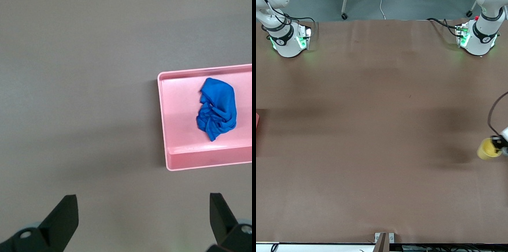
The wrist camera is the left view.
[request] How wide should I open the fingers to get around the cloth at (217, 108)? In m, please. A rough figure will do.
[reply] ~0.09 m
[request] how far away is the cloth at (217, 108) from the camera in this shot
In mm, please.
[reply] ~592 mm
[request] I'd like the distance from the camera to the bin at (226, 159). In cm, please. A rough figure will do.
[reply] ~59 cm
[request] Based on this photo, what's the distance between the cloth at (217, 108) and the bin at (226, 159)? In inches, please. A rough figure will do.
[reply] ~5 in
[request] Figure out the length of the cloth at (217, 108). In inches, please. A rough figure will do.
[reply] ~6 in
